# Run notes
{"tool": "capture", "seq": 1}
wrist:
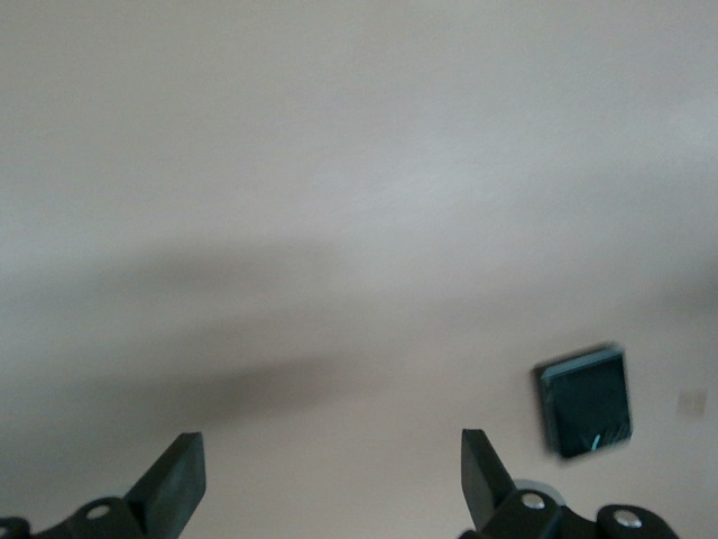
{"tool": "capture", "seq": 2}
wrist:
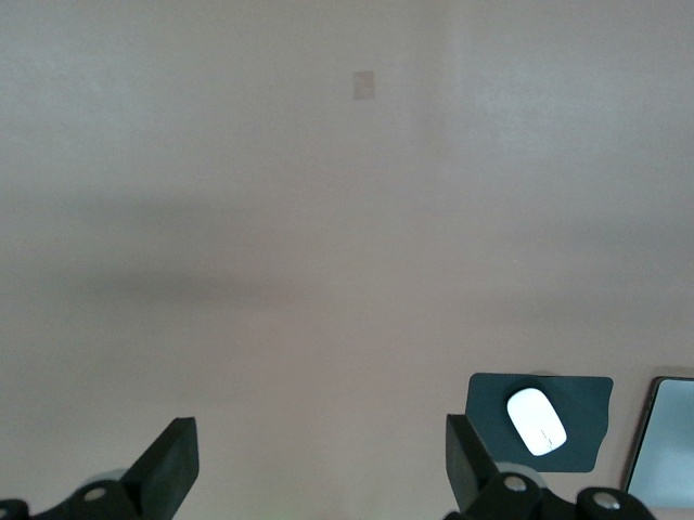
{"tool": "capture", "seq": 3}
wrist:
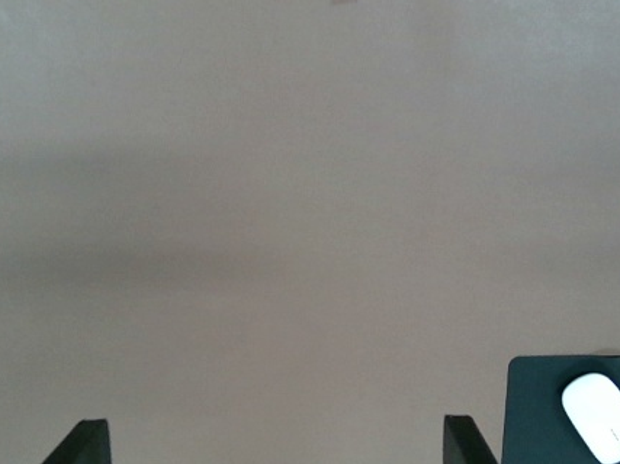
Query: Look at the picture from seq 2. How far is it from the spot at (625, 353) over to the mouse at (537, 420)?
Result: I get 0.152m.
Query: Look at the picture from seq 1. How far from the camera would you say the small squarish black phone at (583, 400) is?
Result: Close to 0.346m.
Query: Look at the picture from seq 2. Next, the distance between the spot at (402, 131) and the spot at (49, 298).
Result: I'd say 0.483m.
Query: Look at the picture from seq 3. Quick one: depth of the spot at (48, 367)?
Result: Approximately 0.577m.
